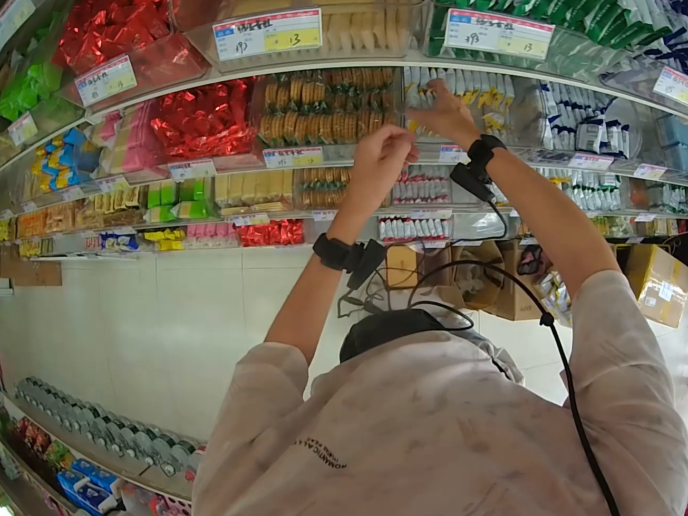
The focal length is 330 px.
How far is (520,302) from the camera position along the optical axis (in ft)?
3.451

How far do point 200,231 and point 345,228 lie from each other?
2.965 ft

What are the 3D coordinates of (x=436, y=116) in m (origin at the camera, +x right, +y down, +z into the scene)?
(0.136, -0.221, 0.453)

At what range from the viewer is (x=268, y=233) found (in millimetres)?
1087

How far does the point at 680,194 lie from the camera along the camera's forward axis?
72.2 cm

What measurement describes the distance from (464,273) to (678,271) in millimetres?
1068

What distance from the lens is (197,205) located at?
0.818 metres

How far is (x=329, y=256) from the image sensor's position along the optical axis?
0.409 m

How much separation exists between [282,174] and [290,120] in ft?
1.180

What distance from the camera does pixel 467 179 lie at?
43.6 cm

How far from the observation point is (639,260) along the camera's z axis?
947 millimetres

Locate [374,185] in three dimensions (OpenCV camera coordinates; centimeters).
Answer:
(3.7, -9.1, 39.7)

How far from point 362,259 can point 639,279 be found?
4.131 ft

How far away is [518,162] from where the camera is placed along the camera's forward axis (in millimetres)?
362

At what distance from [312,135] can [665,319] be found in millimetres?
1602

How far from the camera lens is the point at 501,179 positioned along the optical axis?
1.260 feet

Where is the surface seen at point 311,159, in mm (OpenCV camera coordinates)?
(-60, -167, 540)
